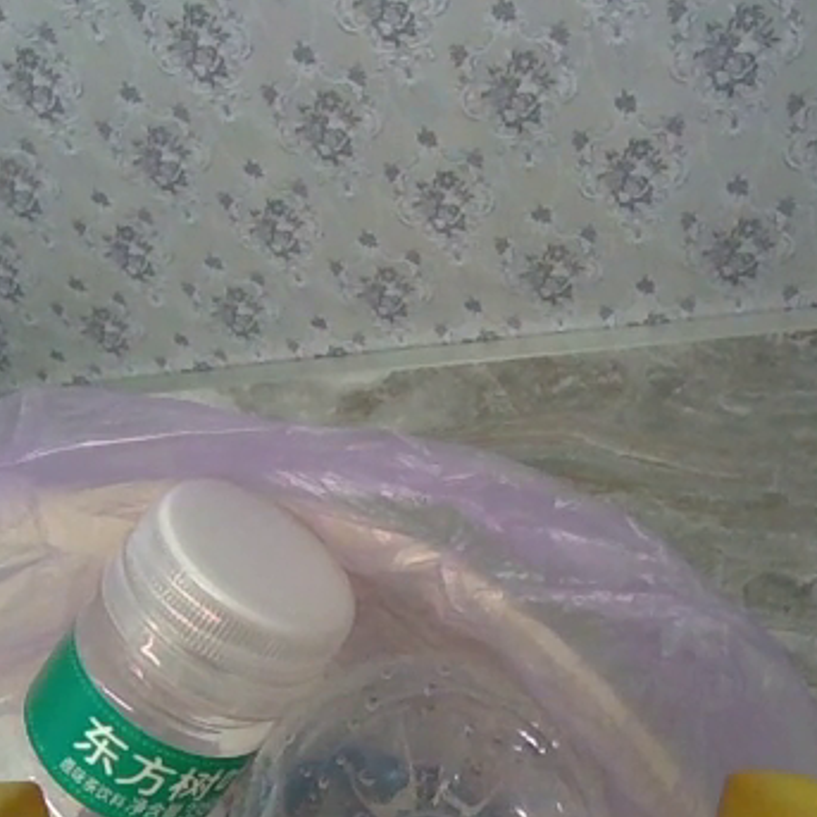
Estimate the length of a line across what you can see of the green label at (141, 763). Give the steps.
Real size ≈ 3.7 cm
Edge pixels: (31, 689), (209, 809)
Size in pixels = sqrt((209 - 31)^2 + (809 - 689)^2) = 215 px
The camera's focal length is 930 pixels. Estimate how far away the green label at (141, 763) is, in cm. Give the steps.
Depth = focal length * real size / size in pixels = 930 * 3.7 / 215 = 16.0 cm
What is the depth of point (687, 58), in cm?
49.5
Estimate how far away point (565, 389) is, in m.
0.589
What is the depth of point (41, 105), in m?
0.586
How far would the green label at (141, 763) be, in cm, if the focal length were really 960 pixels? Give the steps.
Depth = focal length * real size / size in pixels = 960 * 3.7 / 215 = 16.5 cm
